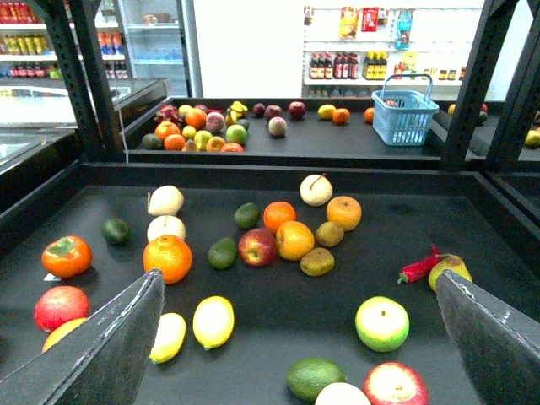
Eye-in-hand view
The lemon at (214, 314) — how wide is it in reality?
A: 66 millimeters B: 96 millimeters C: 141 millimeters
A
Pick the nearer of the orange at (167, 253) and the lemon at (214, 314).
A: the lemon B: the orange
A
